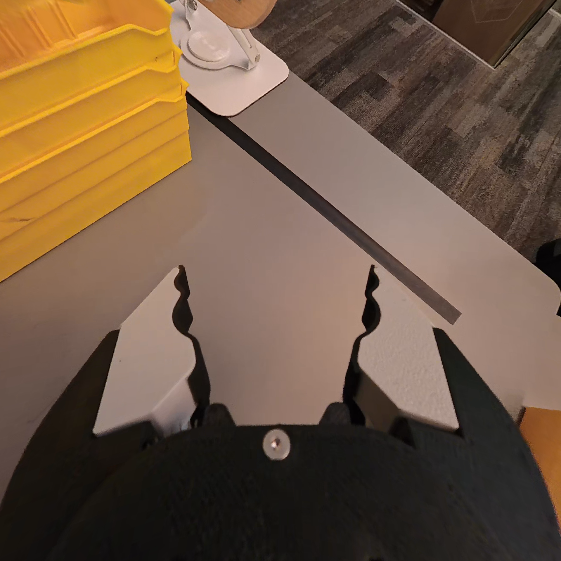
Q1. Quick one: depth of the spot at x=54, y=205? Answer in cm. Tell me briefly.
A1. 22.1 centimeters, roughly.

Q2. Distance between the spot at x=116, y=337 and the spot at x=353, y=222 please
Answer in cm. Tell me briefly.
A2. Roughly 31.8 centimeters in a straight line.

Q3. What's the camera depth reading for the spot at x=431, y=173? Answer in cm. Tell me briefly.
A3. 135.8 centimeters.

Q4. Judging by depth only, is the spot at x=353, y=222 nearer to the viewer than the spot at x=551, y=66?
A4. yes

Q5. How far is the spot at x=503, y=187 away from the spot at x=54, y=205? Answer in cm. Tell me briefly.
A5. They're about 201.5 centimeters apart.

